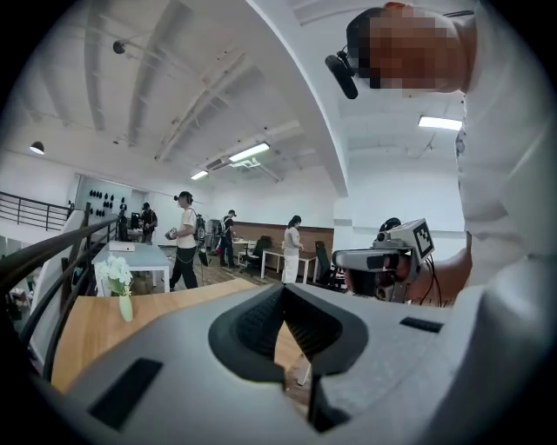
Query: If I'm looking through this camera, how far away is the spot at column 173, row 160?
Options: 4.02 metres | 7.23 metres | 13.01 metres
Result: 4.02 metres
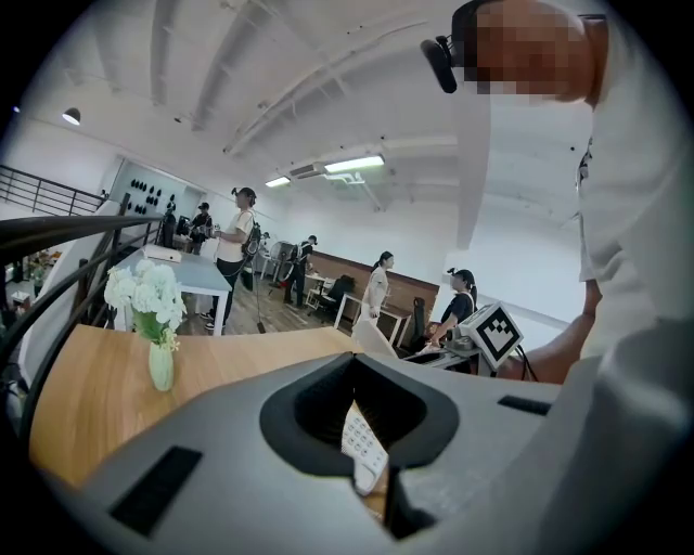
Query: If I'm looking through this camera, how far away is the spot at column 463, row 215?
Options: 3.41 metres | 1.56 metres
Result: 1.56 metres
